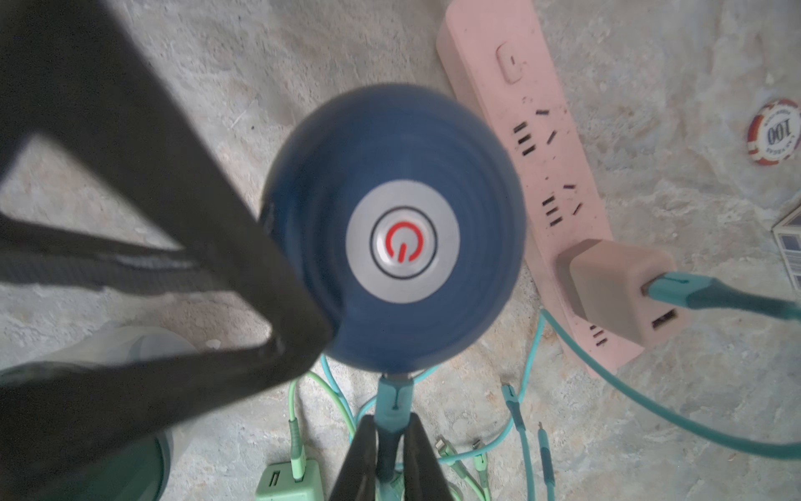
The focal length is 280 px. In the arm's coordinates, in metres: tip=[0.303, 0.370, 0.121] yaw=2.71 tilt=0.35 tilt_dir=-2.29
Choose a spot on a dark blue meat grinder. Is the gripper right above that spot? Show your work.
Dark blue meat grinder: pixel (390, 242)
Where the gripper would land: (389, 426)
Offset right in the picture ≈ -0.002 m
Offset up in the picture ≈ 0.059 m
Picture right, in the arm's axes = (cos(yaw), sin(yaw)) = (cos(2.71), sin(2.71)) = (-0.908, 0.418)
Picture up, in the arm's axes = (-sin(yaw), cos(yaw)) = (-0.418, -0.908)
Move = offset right × picture right + offset up × picture up = -0.002 × (-0.908, 0.418) + 0.059 × (-0.418, -0.908) = (-0.023, -0.054) m
Goal = tip + move = (0.303, 0.370) + (-0.023, -0.054) = (0.280, 0.316) m
Distance to move = √((-0.023)² + (-0.054)²) = 0.059 m
Lined up (within 0.02 m)? 0.059 ≥ 0.02, so no
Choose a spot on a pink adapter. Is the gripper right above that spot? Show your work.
Pink adapter: pixel (619, 287)
Where the gripper would land: (389, 426)
Offset right in the picture ≈ 0.109 m
Offset up in the picture ≈ 0.037 m
Picture right, in the arm's axes = (cos(yaw), sin(yaw)) = (cos(2.71), sin(2.71)) = (-0.908, 0.418)
Picture up, in the arm's axes = (-sin(yaw), cos(yaw)) = (-0.418, -0.908)
Move = offset right × picture right + offset up × picture up = 0.109 × (-0.908, 0.418) + 0.037 × (-0.418, -0.908) = (-0.114, 0.012) m
Goal = tip + move = (0.303, 0.370) + (-0.114, 0.012) = (0.189, 0.382) m
Distance to move = √((-0.114)² + 0.012²) = 0.115 m
Lined up (within 0.02 m)? 0.115 ≥ 0.02, so no
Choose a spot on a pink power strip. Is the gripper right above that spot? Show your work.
Pink power strip: pixel (532, 152)
Where the gripper would land: (389, 426)
Offset right in the picture ≈ 0.088 m
Offset up in the picture ≈ 0.102 m
Picture right, in the arm's axes = (cos(yaw), sin(yaw)) = (cos(2.71), sin(2.71)) = (-0.908, 0.418)
Picture up, in the arm's axes = (-sin(yaw), cos(yaw)) = (-0.418, -0.908)
Move = offset right × picture right + offset up × picture up = 0.088 × (-0.908, 0.418) + 0.102 × (-0.418, -0.908) = (-0.123, -0.056) m
Goal = tip + move = (0.303, 0.370) + (-0.123, -0.056) = (0.180, 0.314) m
Distance to move = √((-0.123)² + (-0.056)²) = 0.135 m
Lined up (within 0.02 m)? 0.135 ≥ 0.02, so no
